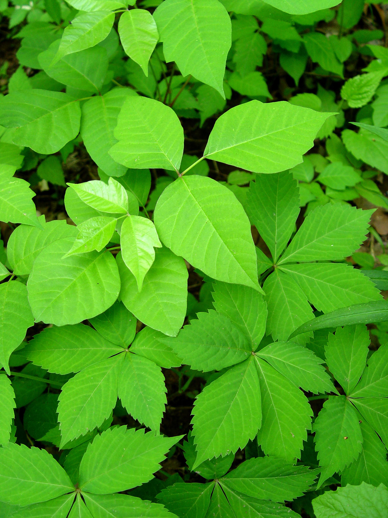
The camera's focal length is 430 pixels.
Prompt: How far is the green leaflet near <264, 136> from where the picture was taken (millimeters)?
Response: 305 mm

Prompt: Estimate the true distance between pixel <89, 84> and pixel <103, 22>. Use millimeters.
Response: 57 mm

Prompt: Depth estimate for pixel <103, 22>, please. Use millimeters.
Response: 326 mm

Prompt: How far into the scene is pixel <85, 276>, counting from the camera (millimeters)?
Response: 310 mm

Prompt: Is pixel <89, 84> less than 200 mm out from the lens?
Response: No

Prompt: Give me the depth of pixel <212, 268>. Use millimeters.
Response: 290 mm

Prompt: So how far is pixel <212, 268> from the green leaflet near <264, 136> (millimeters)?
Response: 101 mm

